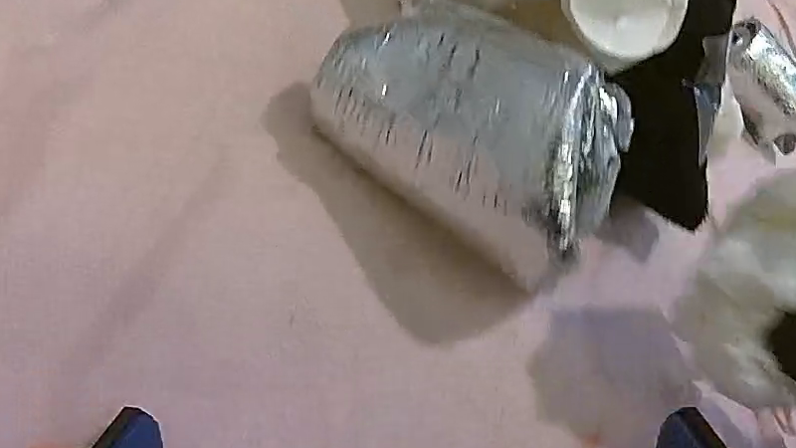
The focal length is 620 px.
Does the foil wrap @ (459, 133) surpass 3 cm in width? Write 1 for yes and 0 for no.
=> 1
